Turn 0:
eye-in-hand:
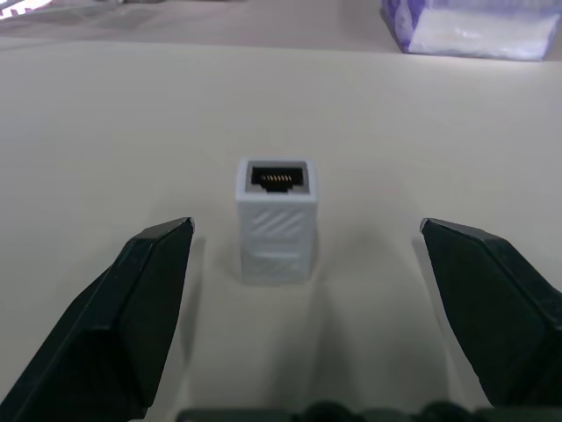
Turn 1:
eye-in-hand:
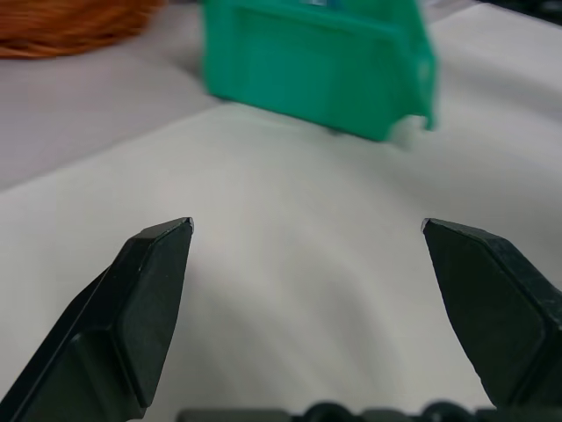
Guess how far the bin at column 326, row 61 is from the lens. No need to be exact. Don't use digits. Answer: twenty-one centimetres
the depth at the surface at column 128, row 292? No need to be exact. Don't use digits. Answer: six centimetres
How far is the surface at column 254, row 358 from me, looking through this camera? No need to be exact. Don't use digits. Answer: thirteen centimetres
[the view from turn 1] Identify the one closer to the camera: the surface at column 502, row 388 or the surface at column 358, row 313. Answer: the surface at column 502, row 388
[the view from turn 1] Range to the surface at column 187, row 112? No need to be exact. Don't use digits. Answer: twenty-five centimetres
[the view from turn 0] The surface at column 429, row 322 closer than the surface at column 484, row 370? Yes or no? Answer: no
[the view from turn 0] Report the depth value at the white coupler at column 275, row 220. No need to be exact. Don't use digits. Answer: nine centimetres
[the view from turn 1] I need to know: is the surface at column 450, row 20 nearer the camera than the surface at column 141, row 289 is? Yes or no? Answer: no
